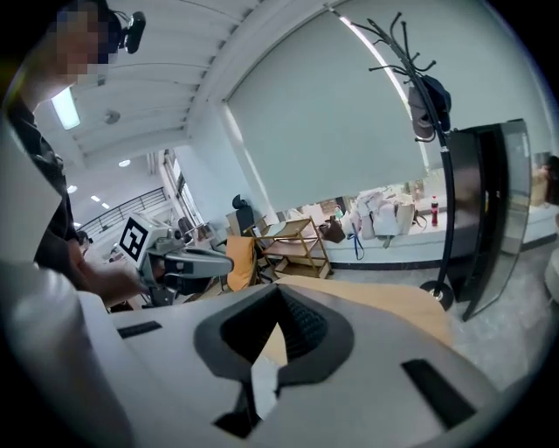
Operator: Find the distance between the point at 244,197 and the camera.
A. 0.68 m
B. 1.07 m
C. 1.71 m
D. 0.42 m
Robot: C.
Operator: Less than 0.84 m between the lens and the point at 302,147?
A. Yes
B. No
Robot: B.
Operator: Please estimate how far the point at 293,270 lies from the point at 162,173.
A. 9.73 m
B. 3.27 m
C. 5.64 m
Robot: C.
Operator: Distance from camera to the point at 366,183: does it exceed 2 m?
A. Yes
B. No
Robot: B.
